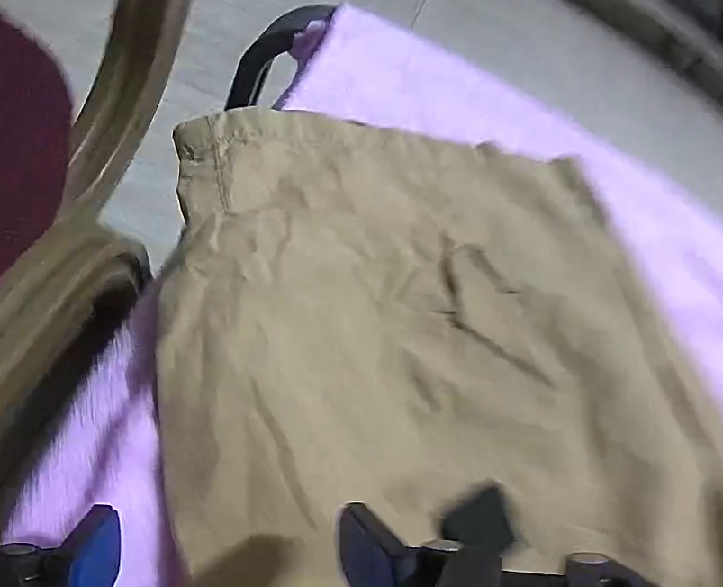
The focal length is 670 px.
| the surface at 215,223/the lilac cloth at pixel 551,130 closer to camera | the surface at 215,223 |
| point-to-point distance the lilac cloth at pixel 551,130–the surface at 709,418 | 7.8 in |
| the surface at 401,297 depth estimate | 9.4 in |
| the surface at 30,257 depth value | 7.7 in |
